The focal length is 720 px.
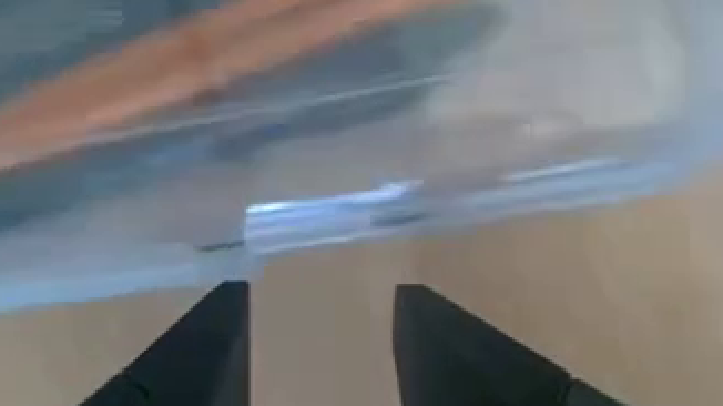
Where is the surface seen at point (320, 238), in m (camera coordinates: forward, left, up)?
(0.133, 0.008, -0.007)

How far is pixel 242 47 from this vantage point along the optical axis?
13.2 centimetres

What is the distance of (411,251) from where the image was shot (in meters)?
0.13

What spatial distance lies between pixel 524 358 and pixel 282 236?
6.2cm

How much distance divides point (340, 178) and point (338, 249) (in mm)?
13

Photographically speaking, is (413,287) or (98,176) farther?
(98,176)

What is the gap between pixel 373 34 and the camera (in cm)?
13.2

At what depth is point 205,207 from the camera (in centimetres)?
13.2

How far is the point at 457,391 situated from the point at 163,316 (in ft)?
0.23

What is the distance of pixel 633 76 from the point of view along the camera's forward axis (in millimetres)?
132

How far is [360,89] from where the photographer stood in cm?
13.2

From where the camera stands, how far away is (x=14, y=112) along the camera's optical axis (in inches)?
5.21

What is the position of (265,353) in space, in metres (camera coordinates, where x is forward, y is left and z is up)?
(0.134, 0.019, -0.029)

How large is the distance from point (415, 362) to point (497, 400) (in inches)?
0.96

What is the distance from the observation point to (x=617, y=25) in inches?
5.19

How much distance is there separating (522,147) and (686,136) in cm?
2.7

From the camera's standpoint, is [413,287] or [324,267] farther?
[324,267]

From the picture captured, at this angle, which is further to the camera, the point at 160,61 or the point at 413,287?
the point at 160,61

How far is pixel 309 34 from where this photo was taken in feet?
0.43

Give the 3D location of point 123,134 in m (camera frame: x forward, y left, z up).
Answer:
(0.132, 0.046, 0.013)
